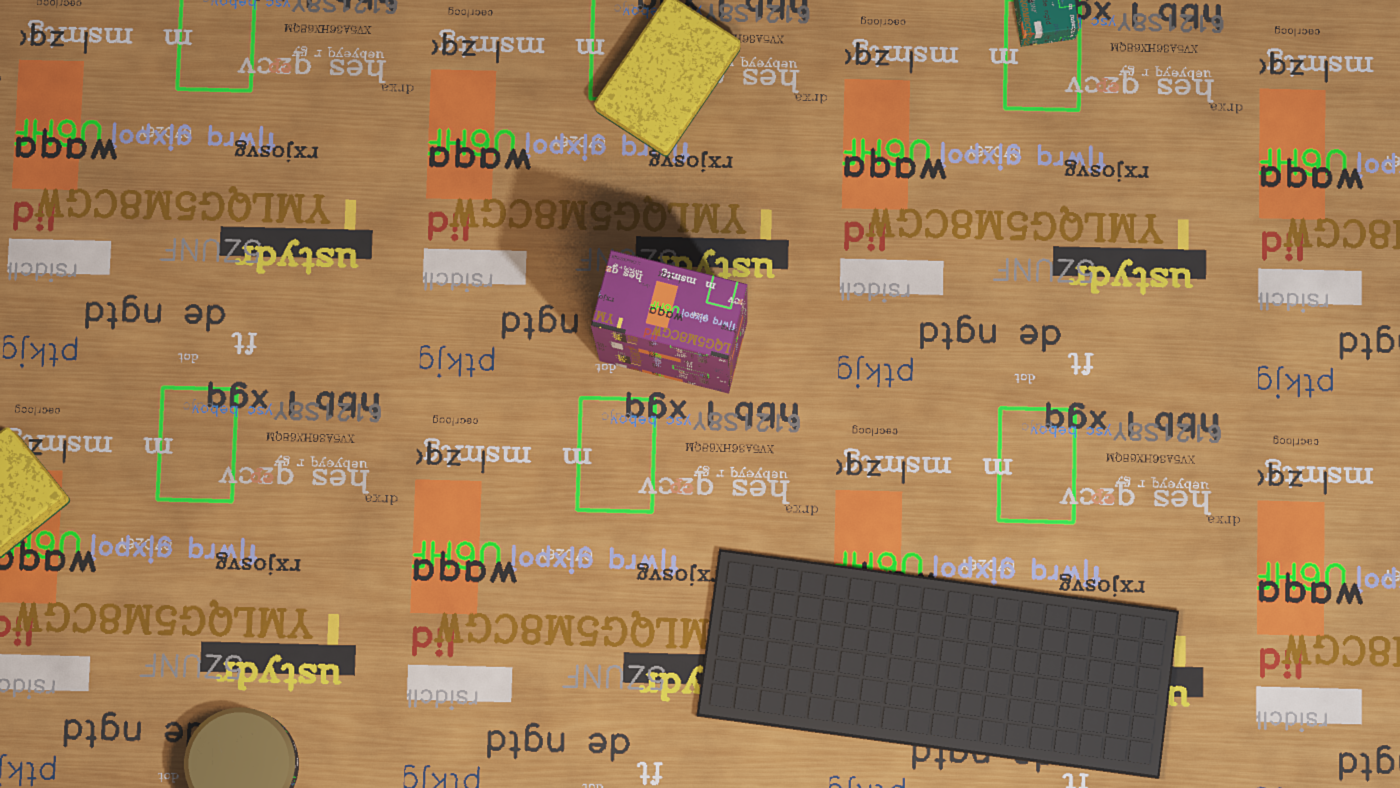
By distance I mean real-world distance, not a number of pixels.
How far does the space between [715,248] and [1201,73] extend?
409mm

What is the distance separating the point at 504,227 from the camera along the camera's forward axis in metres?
2.980

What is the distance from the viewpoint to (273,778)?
2.883 metres

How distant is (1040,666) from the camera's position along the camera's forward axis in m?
2.906

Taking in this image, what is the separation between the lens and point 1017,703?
290.2cm

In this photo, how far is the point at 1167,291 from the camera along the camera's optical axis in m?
2.966

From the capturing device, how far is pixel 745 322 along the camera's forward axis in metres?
2.931

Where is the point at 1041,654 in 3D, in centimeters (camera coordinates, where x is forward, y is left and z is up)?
(290.7, -26.2, -20.0)

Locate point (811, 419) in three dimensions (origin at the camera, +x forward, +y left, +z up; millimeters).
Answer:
(2954, -87, -20)

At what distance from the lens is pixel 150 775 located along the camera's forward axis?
2.919 m

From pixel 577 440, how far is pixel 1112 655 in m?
0.447

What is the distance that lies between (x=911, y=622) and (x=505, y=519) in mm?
326

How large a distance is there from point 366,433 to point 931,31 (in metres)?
0.548

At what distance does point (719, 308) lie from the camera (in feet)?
9.170
